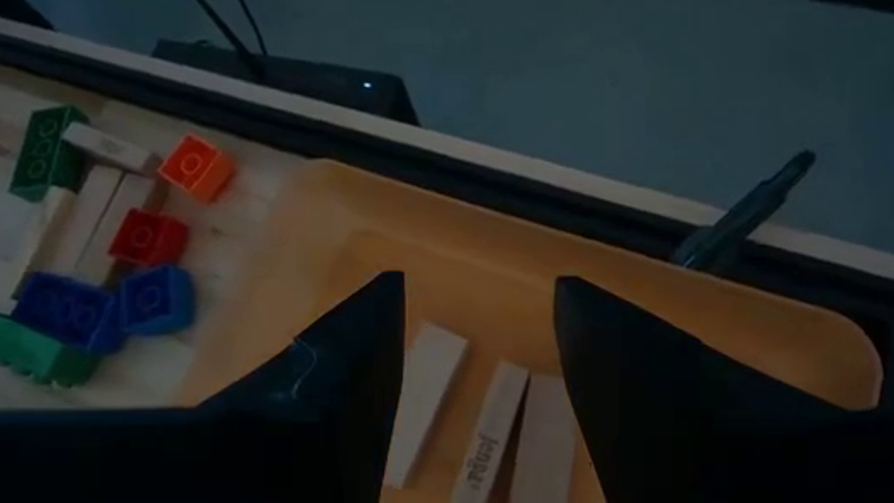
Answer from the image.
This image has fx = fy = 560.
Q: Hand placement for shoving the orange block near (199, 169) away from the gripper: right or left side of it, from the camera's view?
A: right
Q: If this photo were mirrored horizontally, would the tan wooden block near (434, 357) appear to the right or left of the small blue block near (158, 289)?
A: left
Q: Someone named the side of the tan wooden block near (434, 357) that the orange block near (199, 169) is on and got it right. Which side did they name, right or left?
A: left
